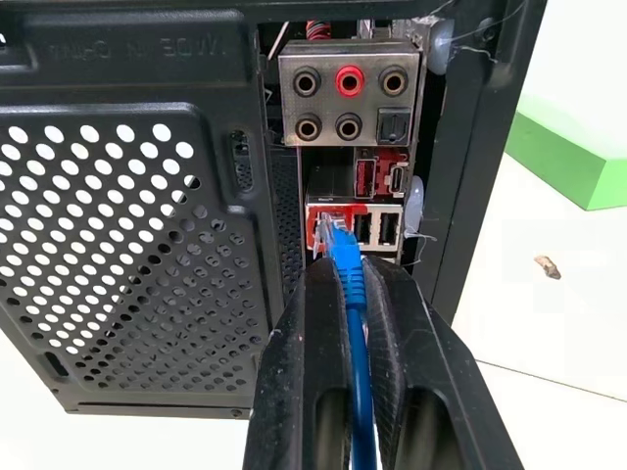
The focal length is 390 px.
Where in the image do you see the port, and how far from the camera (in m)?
[317,225], 0.127 m

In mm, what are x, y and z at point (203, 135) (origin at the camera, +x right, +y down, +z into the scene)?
(-29, -27, 106)

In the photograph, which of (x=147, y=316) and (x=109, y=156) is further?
(x=147, y=316)

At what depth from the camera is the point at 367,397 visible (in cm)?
7.3

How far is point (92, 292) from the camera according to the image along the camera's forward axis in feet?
0.477

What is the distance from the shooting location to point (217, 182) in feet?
0.387

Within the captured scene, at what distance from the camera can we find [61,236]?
128 millimetres

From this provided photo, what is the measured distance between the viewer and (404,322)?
6.7 centimetres

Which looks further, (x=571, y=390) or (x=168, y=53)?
(x=571, y=390)

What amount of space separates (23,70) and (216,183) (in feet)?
0.180

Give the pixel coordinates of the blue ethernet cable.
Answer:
(349, 283)

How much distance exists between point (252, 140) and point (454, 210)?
0.067m

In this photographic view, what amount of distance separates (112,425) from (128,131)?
0.166m

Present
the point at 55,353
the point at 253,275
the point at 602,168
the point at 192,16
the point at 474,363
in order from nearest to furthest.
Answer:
1. the point at 474,363
2. the point at 192,16
3. the point at 253,275
4. the point at 55,353
5. the point at 602,168

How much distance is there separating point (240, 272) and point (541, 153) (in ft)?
1.151

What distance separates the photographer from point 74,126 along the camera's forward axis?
0.341 feet

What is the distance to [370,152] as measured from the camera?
118 millimetres

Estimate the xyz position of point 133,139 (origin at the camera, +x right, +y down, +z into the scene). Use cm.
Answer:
(-4.8, -2.7, 10.6)

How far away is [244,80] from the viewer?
0.097 metres
